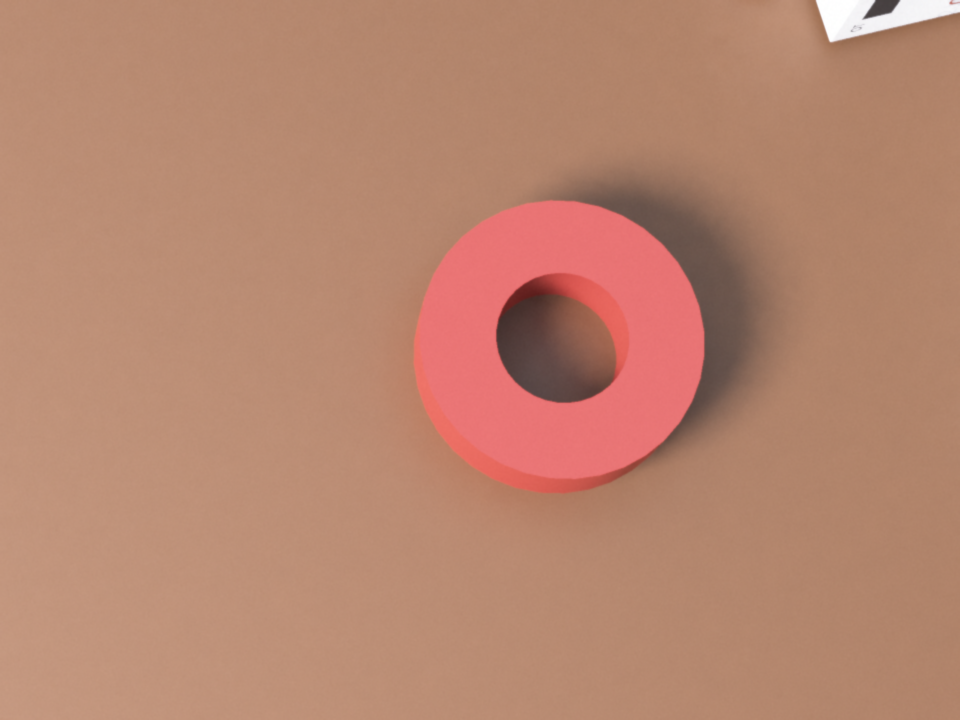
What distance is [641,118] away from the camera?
1.763 ft

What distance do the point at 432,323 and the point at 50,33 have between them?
0.406ft

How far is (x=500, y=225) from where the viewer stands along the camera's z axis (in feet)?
1.662

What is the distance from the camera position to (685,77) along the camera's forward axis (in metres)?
0.541

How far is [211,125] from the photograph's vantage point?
525mm

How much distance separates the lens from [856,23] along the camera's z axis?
535 mm

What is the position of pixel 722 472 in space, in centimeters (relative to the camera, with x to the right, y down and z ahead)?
(5.9, 2.8, 51.7)

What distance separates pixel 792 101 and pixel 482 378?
11.6cm

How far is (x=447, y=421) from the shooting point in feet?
1.628

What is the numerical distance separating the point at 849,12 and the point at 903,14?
0.020 metres

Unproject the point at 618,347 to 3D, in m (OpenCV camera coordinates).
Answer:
(0.034, -0.003, 0.518)

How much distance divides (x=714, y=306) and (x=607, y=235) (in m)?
0.037

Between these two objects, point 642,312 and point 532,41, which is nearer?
point 642,312

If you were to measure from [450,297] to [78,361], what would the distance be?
9.1 centimetres

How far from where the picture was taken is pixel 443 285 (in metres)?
0.502

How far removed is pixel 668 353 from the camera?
503 millimetres

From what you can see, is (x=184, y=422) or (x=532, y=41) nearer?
(x=184, y=422)

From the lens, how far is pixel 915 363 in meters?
0.529

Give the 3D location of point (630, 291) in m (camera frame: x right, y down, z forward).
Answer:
(0.036, -0.016, 0.506)

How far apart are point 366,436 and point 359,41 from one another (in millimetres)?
102
